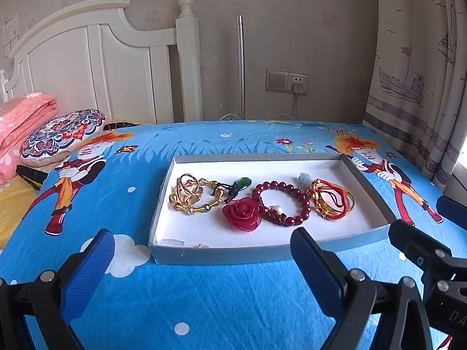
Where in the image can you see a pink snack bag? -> I don't see the pink snack bag anywhere in the frame.
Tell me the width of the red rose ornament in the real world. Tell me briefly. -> From the image, the width of the red rose ornament is estimated at 3.9 cm.
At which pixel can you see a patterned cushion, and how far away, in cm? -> <65, 132>, 60.8 cm
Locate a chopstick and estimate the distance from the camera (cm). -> I'd need a view that shows the chopstick, and this one doesn't.
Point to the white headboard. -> <92, 68>
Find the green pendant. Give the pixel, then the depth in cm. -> <243, 183>, 30.6 cm
